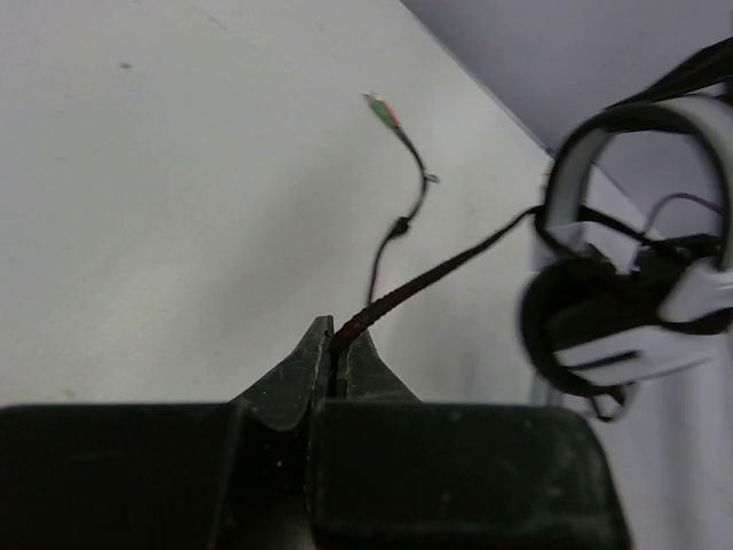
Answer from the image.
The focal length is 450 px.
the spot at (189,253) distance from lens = 32.8 centimetres
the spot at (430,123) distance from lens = 56.1 centimetres
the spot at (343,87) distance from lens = 49.2 centimetres
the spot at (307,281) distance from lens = 37.8 centimetres
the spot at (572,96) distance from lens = 68.5 centimetres
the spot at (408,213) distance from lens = 48.0 centimetres
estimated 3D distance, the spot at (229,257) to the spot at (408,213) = 21.0 centimetres
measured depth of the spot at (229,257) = 34.6 centimetres
